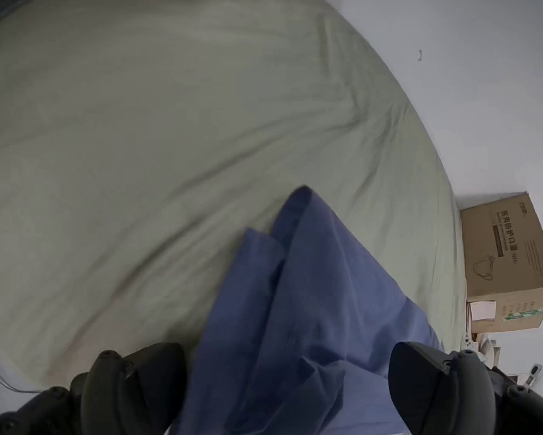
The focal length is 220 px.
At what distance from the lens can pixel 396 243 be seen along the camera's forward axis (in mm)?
278

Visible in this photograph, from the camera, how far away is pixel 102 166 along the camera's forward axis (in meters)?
0.100

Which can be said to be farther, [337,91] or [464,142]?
[464,142]

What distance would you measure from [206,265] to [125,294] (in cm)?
4.8

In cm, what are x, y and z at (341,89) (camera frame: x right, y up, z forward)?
(10.5, 20.6, 31.1)

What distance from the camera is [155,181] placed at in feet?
0.383

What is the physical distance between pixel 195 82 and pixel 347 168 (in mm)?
180

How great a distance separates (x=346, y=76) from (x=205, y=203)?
37.6 centimetres

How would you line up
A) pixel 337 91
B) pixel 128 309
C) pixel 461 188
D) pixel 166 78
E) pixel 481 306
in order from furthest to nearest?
pixel 461 188, pixel 481 306, pixel 337 91, pixel 166 78, pixel 128 309

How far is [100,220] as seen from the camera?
0.307 feet

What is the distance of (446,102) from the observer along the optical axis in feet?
2.377

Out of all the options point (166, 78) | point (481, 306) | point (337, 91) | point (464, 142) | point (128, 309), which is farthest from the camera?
point (464, 142)

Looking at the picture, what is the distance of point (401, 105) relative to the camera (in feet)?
1.993

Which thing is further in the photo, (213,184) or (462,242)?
(462,242)

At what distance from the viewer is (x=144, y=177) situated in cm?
11.4

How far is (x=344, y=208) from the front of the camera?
21.7cm

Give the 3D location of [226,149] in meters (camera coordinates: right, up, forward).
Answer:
(-0.032, 0.048, 0.152)

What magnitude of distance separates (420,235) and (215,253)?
0.386 metres

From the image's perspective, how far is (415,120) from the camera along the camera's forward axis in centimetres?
71.1

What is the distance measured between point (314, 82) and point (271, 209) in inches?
8.29

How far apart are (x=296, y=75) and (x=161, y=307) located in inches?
10.90

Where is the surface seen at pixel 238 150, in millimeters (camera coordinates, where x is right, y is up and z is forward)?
(-24, 49, 159)

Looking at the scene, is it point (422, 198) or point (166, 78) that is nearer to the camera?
point (166, 78)
